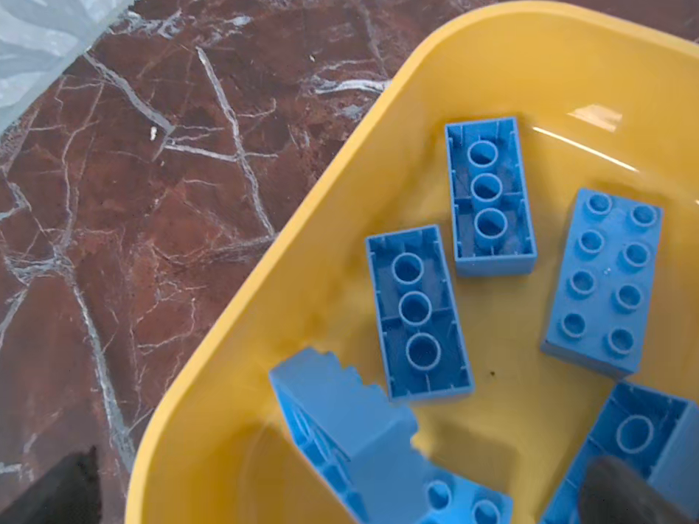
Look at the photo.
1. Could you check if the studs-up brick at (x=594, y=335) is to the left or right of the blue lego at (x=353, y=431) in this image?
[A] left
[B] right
[B]
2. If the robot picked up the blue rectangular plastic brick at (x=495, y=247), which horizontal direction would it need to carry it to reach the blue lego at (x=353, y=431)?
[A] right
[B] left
[B]
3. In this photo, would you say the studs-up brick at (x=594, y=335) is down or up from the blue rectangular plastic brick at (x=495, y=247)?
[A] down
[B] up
[A]
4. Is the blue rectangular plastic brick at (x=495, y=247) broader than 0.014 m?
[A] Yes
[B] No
[A]
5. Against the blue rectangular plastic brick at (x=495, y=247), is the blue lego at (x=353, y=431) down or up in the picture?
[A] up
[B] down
[B]
